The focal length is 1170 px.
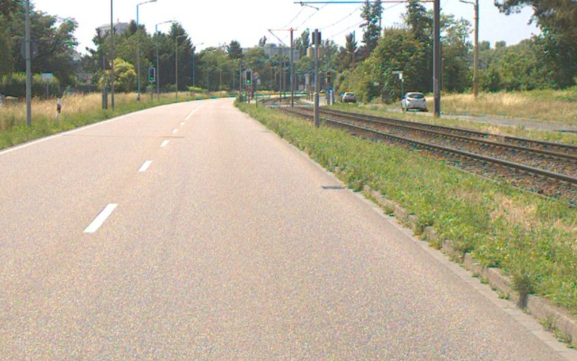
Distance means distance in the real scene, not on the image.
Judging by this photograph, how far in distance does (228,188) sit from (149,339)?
10005 mm

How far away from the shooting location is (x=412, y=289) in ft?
29.3

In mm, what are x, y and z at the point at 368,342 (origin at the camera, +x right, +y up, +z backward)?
(474, -912, -7065)

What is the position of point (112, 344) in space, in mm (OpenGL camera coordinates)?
(-1032, -914, -6902)

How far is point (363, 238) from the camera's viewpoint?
38.5ft

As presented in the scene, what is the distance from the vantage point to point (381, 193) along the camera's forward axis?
15828 mm

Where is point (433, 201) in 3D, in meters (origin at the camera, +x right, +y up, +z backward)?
(1.63, -0.22, -13.33)

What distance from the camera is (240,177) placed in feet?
63.0

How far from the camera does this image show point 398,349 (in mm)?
6817

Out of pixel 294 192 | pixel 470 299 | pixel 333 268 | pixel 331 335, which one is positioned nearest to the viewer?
pixel 331 335

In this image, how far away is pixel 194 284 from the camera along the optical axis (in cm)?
894

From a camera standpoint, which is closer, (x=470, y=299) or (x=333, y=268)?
(x=470, y=299)

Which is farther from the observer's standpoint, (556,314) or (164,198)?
(164,198)

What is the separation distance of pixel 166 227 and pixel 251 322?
4.97 metres

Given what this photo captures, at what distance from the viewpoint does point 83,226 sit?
40.9 ft

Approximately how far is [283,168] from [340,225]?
8.19 meters

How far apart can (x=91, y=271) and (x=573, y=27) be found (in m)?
36.9

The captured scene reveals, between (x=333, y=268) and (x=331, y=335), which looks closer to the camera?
(x=331, y=335)

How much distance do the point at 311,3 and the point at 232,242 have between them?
49316mm

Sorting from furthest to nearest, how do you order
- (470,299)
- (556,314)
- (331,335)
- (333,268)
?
(333,268), (470,299), (556,314), (331,335)

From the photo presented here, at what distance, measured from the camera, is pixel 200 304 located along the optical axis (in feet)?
26.9

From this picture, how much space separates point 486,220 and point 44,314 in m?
5.04

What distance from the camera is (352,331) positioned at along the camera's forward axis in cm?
737
